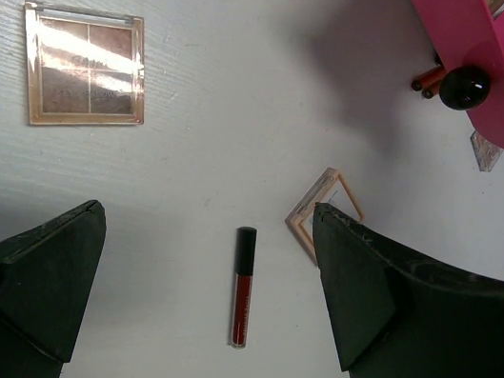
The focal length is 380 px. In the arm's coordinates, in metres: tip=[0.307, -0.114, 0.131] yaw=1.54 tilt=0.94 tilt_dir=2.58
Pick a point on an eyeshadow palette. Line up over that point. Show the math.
Eyeshadow palette: pixel (85, 52)
Spot straight below the gripper: (112, 176)
Gap right in the picture ≈ -0.015 m
Gap up in the picture ≈ 0.078 m
Picture right, in the arm's axes = (cos(yaw), sin(yaw)) = (cos(1.54), sin(1.54)) = (0.031, 1.000)
Picture up, in the arm's axes = (-sin(yaw), cos(yaw)) = (-1.000, 0.031)
Move = gap right × picture right + gap up × picture up = -0.015 × (0.031, 1.000) + 0.078 × (-1.000, 0.031) = (-0.078, -0.013) m
Goal = tip + move = (0.307, -0.114) + (-0.078, -0.013) = (0.229, -0.127) m
Distance to move = √((-0.078)² + (-0.013)²) = 0.079 m
Lined up to begin with (within 0.02 m)? 0.079 ≥ 0.02, so no
